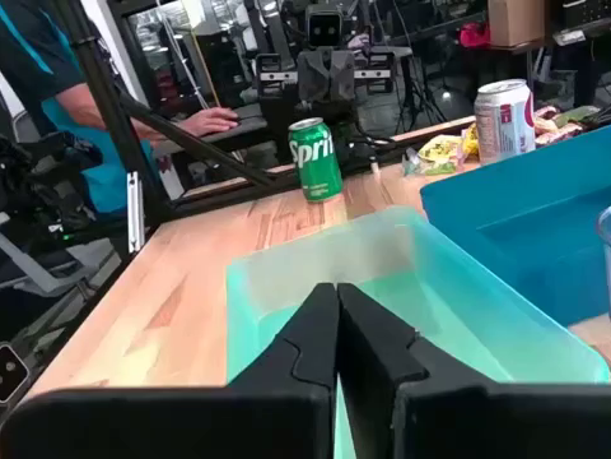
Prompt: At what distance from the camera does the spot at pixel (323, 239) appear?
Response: 40.5 centimetres

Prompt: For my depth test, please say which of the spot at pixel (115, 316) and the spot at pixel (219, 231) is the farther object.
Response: the spot at pixel (219, 231)

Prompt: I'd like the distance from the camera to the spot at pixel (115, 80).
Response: 68.9 centimetres

